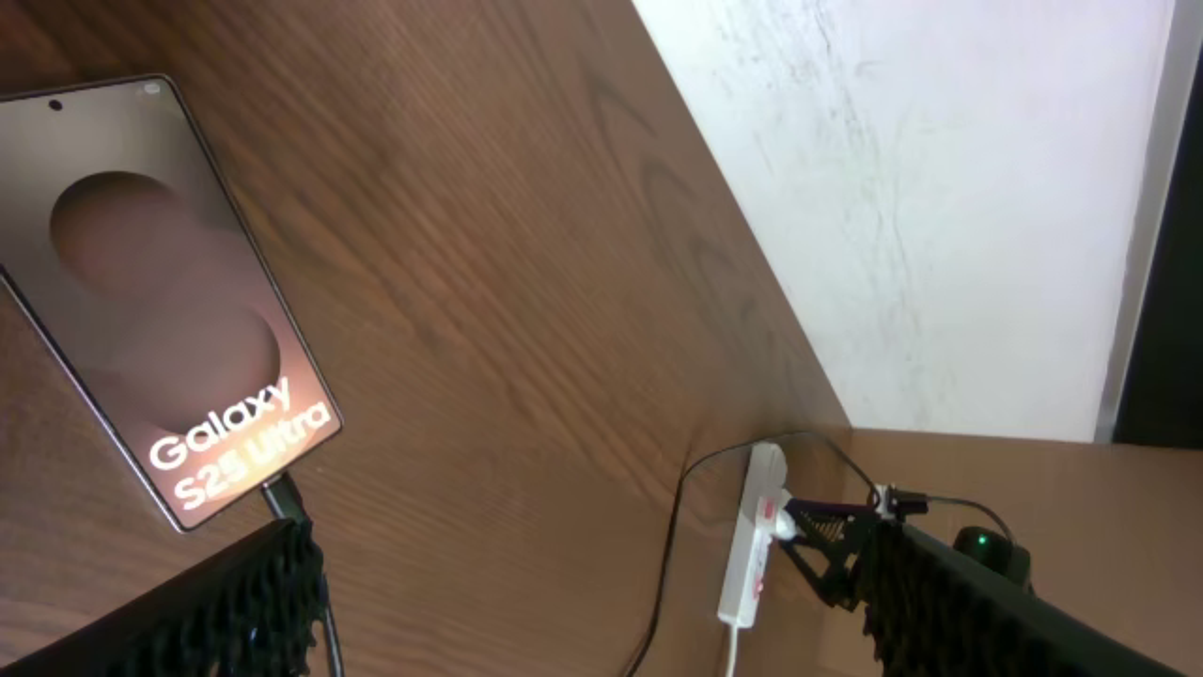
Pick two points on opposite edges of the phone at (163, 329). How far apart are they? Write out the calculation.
True size: about 15.9 cm
Edges: (45, 93), (245, 492)
Apparent size = sqrt((245 - 45)^2 + (492 - 93)^2) = 446 px
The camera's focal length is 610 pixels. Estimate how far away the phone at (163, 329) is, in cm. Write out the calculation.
Distance = focal length * true size / apparent size = 610 * 15.9 / 446 = 21.7 cm
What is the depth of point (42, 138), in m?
0.201
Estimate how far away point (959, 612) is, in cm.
8.0
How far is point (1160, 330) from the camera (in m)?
0.687
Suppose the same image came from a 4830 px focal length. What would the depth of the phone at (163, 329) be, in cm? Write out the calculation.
Distance = focal length * true size / apparent size = 4830 * 15.9 / 446 = 172.2 cm
